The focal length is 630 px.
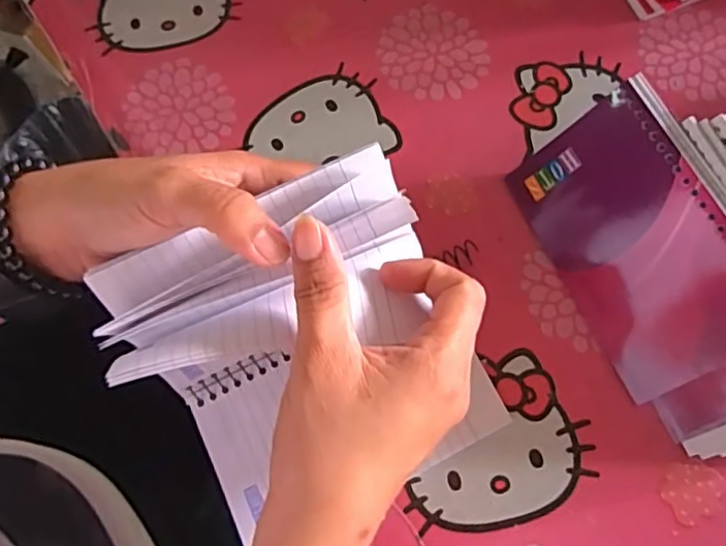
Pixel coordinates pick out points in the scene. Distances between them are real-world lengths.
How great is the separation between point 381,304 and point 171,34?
0.231 metres

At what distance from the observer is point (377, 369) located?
234 millimetres

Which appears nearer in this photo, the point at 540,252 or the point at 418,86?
the point at 540,252

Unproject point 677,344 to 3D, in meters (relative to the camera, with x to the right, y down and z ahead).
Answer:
(0.142, 0.032, 0.276)

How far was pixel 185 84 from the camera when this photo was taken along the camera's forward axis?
1.216 ft

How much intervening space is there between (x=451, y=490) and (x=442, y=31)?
252 mm

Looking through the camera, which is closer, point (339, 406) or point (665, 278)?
point (339, 406)

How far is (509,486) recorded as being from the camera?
28.9 centimetres

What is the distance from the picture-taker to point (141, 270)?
264 millimetres

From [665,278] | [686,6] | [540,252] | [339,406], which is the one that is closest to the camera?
[339,406]

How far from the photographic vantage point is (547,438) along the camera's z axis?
0.293m

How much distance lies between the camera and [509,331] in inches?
12.16

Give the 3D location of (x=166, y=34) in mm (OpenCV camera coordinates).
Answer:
(-119, -147, 382)

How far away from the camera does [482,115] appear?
343 mm

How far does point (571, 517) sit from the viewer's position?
0.925ft

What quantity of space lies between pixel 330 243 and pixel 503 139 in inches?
5.83

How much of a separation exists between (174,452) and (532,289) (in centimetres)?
37.8

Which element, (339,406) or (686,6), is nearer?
(339,406)

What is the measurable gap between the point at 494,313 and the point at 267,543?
0.148 meters

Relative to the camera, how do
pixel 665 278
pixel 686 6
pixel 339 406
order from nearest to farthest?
pixel 339 406, pixel 665 278, pixel 686 6

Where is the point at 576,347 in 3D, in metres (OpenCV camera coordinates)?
(0.105, 0.036, 0.302)

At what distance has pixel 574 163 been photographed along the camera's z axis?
30.4 cm

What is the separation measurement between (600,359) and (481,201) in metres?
0.099
